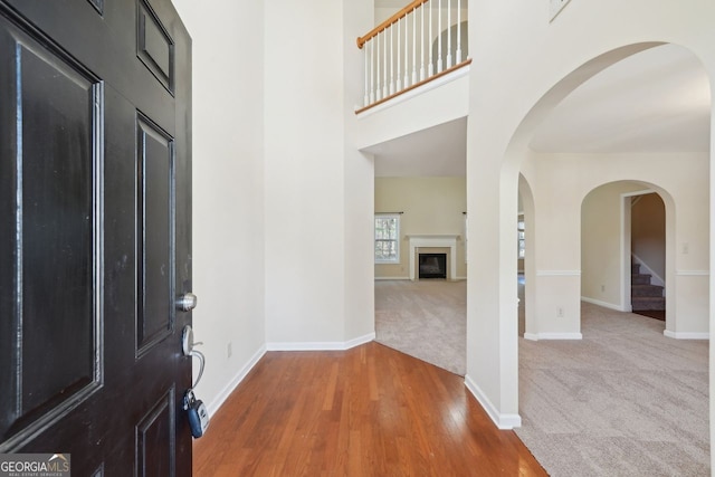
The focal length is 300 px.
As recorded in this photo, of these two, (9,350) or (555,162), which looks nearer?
(9,350)

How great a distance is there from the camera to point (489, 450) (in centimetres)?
172

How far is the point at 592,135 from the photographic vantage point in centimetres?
307

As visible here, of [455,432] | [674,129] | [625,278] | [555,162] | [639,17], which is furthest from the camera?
[625,278]

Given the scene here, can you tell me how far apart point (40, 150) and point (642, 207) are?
874cm

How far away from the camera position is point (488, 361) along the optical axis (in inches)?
83.5

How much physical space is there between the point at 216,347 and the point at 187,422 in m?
1.31

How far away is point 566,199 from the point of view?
369 centimetres

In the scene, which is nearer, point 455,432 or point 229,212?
point 455,432

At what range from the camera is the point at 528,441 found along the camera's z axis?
179 centimetres

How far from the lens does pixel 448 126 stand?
8.87 feet

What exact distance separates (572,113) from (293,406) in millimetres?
3265

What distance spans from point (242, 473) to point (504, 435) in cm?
154

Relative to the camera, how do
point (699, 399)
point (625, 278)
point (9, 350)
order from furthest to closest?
point (625, 278), point (699, 399), point (9, 350)

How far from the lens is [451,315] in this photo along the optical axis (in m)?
4.79

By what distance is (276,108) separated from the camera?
3.24 metres

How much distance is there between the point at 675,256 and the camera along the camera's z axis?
3801 millimetres

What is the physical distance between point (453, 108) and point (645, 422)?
2.63 meters

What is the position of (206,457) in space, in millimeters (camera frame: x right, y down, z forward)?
(-844, 1220, 1660)

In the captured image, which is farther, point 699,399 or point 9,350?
point 699,399

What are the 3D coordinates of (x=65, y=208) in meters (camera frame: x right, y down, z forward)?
(-0.47, -0.05, 0.48)

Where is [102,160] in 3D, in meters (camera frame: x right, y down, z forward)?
(-0.47, -0.14, 0.55)

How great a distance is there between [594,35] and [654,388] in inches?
108
